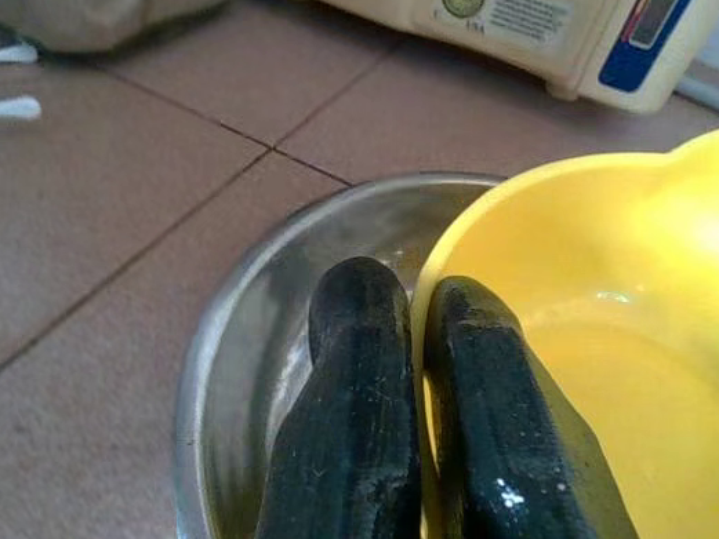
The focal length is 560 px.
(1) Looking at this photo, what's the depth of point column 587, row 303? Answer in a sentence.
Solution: The distance between the lens and point column 587, row 303 is 14.9 cm.
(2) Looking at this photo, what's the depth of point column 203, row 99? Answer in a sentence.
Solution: The distance between the lens and point column 203, row 99 is 23.4 cm.
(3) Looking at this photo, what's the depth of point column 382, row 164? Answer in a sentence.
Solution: The distance between the lens and point column 382, row 164 is 22.2 cm.
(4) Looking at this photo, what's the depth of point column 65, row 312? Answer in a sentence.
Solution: The distance between the lens and point column 65, row 312 is 15.7 cm.
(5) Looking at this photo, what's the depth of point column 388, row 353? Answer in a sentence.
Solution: The distance between the lens and point column 388, row 353 is 7.1 cm.
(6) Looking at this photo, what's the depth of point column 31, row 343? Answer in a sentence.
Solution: The distance between the lens and point column 31, row 343 is 14.9 cm.
